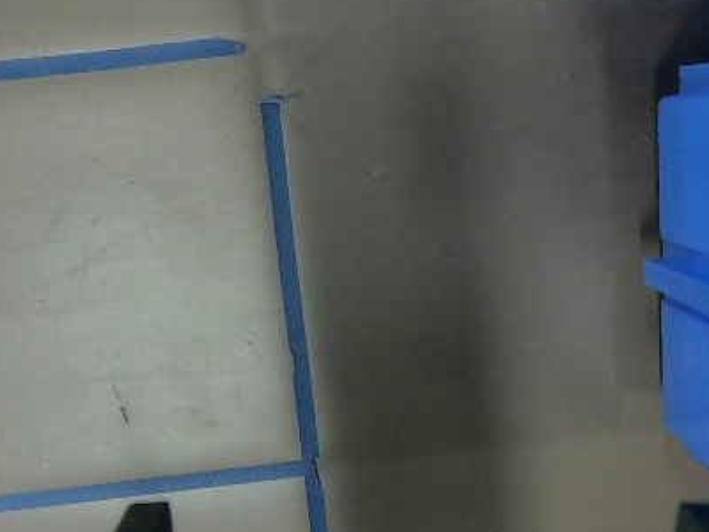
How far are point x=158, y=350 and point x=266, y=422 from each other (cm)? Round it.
7 centimeters.
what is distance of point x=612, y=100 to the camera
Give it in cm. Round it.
44 centimeters.
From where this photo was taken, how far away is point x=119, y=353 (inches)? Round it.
18 inches.
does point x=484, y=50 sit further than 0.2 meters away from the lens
Yes.
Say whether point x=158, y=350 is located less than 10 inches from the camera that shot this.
No.
